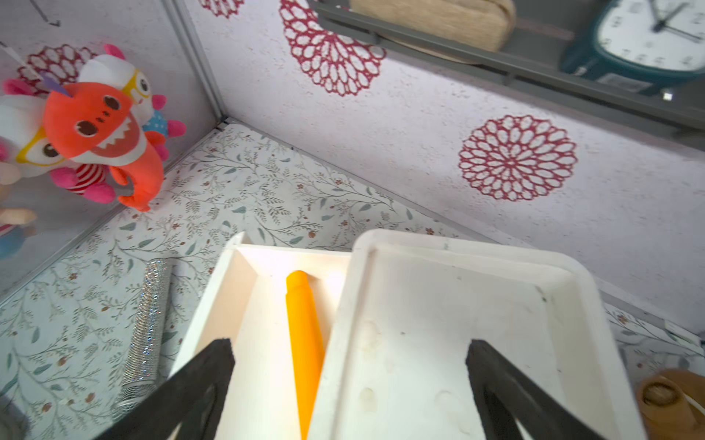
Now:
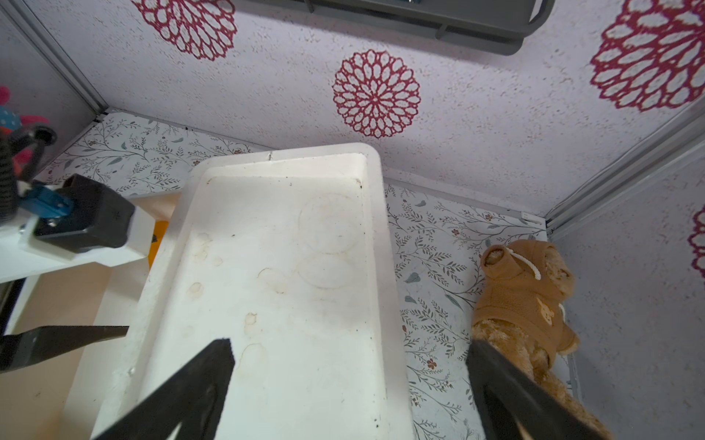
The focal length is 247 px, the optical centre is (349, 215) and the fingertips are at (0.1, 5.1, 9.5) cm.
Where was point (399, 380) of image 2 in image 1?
out of view
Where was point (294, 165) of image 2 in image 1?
[472, 260]
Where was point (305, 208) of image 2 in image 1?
[480, 315]
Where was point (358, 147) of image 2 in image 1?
[562, 261]
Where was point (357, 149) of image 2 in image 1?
[562, 264]
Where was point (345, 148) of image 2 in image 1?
[544, 258]
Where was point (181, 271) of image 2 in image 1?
[351, 368]
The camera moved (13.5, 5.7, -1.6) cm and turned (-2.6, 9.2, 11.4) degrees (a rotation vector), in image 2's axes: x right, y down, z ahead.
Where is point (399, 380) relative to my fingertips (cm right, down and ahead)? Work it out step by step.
In image 1: out of view, so can't triangulate
Estimated depth ≈ 15.5 cm
Right of the camera ≈ 3.1 cm
Down from the camera ≈ 9.7 cm
From the fingertips = (right, down, depth) - fingertips = (3.1, 9.7, 15.5) - (0.1, 5.1, 9.5) = (3.0, 4.6, 6.0) cm
Is that point where the fingertips would close? no
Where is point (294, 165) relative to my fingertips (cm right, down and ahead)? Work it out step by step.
In image 1: (472, 260)
Lens distortion: small
With the camera's turn undone = (472, 260) rotated by (2.6, -9.2, -11.4) degrees = (430, 226)
Parallax in x = 430 - 294 = 136 px
Pixels from centre = 430 - 349 = 81 px
Depth = (focal length * move right - pixels from centre * move ahead) / parallax = (247 * 13.5 - 81 * (-1.6)) / 136 = (3334.5 - (-129.6)) / 136 = 3464.1 / 136 = 25.5 cm
Right of the camera ≈ -5.7 cm
Down from the camera ≈ -4.8 cm
From the fingertips = (right, down, depth) - fingertips = (-5.7, -4.8, 25.5) - (0.1, 5.1, 9.5) = (-5.8, -9.9, 16.0) cm
Is that point where the fingertips would close? no
